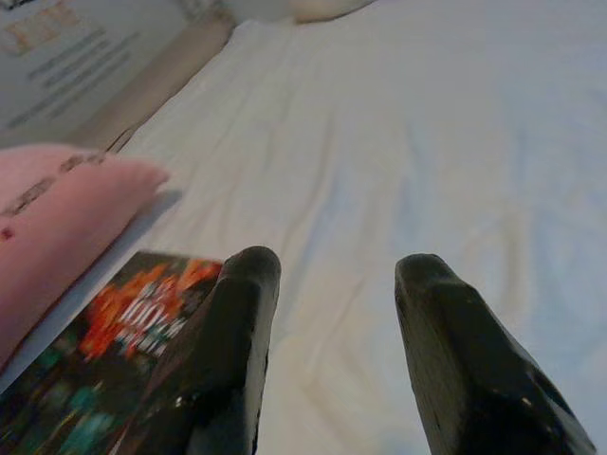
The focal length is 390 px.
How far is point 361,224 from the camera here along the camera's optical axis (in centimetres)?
35.4

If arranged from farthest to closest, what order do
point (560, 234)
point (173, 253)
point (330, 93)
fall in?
1. point (330, 93)
2. point (173, 253)
3. point (560, 234)

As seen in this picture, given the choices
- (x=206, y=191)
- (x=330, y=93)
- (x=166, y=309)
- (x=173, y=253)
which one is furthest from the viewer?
(x=330, y=93)

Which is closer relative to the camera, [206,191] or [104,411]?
[104,411]

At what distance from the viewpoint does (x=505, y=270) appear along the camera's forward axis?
0.891ft

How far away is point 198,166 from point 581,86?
471 millimetres

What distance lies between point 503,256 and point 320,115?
1.147 feet

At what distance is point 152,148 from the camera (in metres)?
0.68

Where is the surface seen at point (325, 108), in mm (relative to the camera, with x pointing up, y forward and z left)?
(176, 562, -28)

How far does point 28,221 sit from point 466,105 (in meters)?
0.47

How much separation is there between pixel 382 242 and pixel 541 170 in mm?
149

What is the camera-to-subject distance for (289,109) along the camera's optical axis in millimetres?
601

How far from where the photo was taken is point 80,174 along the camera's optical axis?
41.4cm

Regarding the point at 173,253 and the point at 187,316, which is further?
the point at 173,253

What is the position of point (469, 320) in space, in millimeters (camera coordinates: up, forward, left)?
(-16, 68, -28)

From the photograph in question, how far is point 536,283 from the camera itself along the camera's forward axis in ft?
0.84

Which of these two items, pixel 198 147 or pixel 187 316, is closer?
pixel 187 316

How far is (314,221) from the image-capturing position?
378 millimetres

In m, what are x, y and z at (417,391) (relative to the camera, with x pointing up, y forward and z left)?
(-0.037, 0.089, -0.025)

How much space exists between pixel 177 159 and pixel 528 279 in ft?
1.67

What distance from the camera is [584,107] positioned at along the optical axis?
372mm

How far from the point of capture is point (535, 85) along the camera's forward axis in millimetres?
427

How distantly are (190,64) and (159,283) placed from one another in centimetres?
77.5
